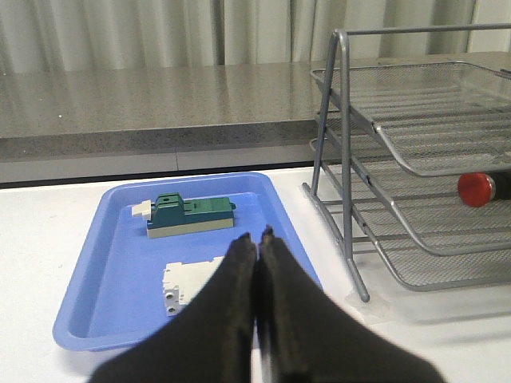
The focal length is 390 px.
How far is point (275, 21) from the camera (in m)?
1.180
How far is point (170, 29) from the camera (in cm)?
115.9
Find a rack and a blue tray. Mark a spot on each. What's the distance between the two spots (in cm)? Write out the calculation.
Rack: at (435, 119), depth ≈ 47.9 cm
Blue tray: at (112, 309), depth ≈ 42.1 cm
Difference in the image plane ≈ 42.7 cm
Depth difference = 47.9 − 42.1 = 5.8 cm
Total distance = √(difference in the image plane² + depth difference²) = √(42.7² + 5.8²) = 43.1 cm
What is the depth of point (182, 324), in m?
0.073
